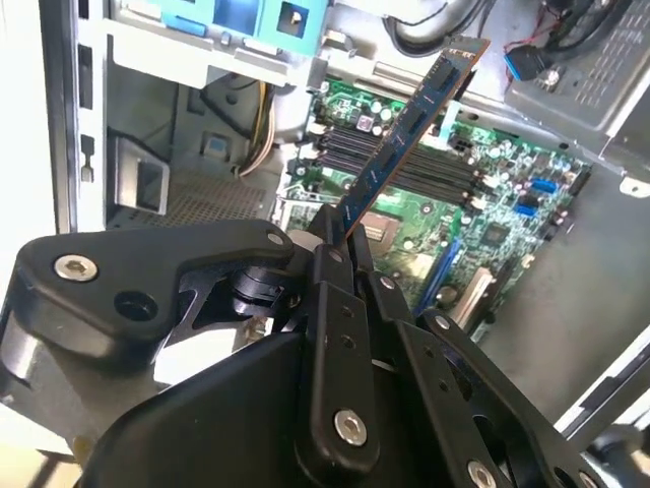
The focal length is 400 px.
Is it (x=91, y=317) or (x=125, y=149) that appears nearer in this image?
(x=91, y=317)

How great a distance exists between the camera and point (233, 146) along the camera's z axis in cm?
35.0

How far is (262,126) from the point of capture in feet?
1.071

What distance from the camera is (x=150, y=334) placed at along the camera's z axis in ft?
0.215

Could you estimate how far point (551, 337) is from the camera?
34.2 cm

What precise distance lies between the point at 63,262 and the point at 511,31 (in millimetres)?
344

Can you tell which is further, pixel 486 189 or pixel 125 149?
pixel 486 189

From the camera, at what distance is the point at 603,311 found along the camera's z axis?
295mm

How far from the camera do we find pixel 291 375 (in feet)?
0.253

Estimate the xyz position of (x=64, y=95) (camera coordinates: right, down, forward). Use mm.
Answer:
(-114, -65, 175)

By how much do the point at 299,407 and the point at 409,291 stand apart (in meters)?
0.355

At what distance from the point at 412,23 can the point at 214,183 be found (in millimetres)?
195

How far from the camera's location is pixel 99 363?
0.212ft

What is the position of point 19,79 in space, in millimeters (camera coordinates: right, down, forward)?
(-129, -69, 168)

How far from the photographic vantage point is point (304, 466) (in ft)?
0.199

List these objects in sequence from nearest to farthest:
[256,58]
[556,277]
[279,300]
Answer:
[279,300], [256,58], [556,277]

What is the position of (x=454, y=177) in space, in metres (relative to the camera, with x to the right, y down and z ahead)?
(0.111, -0.056, 0.343)

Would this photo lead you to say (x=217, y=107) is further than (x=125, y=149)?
Yes

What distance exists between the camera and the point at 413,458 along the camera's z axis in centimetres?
7.1

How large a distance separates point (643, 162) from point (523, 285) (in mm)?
218

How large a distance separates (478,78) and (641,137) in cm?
15.5

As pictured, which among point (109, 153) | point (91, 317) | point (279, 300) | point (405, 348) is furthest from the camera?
point (109, 153)

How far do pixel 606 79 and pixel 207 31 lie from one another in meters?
0.203
